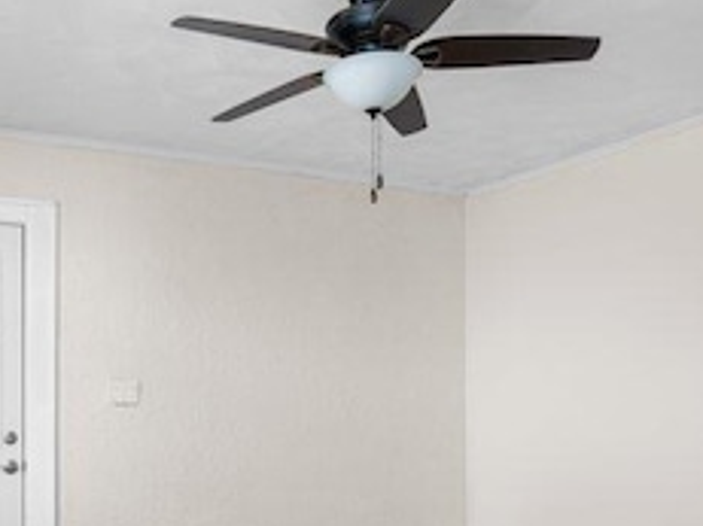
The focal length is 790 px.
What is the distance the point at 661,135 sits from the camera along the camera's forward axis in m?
4.28

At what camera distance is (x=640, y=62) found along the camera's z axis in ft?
11.2

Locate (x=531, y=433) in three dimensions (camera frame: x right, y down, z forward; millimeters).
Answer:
(1016, 1031, 4773)

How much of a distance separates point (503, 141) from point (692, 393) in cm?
154

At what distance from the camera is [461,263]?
5317 mm

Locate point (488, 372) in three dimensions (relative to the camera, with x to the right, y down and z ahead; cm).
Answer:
(81, 72, 509)

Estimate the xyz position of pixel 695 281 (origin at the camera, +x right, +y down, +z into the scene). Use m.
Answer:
(1.58, 0.13, 4.06)

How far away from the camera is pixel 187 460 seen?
4.10m

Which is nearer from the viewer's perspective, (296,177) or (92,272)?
(92,272)

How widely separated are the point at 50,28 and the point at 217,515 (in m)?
2.60

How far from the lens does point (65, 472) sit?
373cm

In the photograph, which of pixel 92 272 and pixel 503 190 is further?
pixel 503 190

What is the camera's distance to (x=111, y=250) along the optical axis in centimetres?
404

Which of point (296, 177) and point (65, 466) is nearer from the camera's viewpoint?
point (65, 466)

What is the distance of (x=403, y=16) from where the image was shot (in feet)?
7.47

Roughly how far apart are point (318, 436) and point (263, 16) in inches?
100

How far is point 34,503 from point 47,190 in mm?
1568

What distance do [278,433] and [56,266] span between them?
1546 mm

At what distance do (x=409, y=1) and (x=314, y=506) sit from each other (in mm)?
3128

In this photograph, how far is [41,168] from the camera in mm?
3896

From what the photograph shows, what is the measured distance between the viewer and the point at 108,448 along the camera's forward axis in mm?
3870
